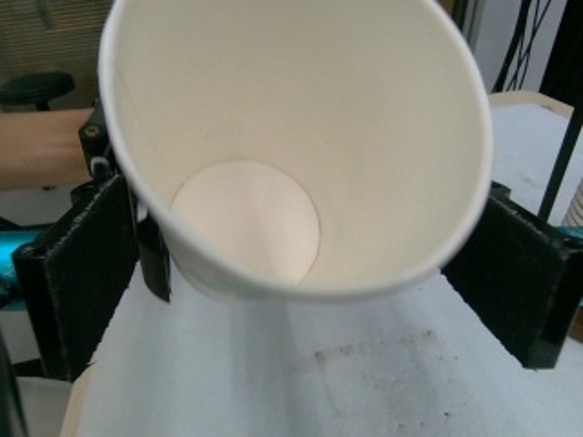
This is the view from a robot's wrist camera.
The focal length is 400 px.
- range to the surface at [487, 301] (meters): 0.084
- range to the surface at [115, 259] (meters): 0.084
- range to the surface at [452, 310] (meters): 0.265
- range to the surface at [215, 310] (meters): 0.272
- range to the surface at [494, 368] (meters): 0.231
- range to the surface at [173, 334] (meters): 0.256
